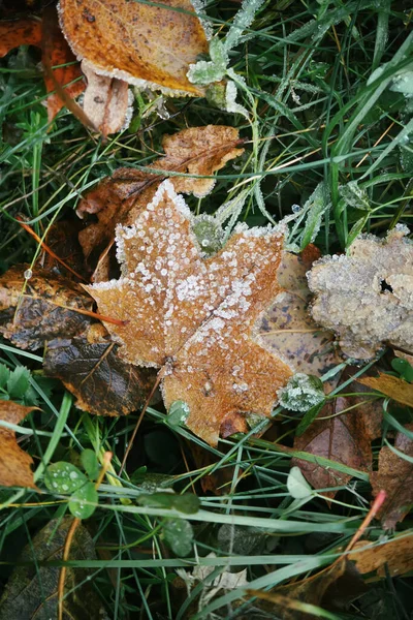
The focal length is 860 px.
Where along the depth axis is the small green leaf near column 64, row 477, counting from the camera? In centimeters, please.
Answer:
Roughly 26.5 centimeters from the viewpoint.
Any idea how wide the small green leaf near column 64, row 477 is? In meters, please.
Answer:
I'd put it at 0.013 meters.
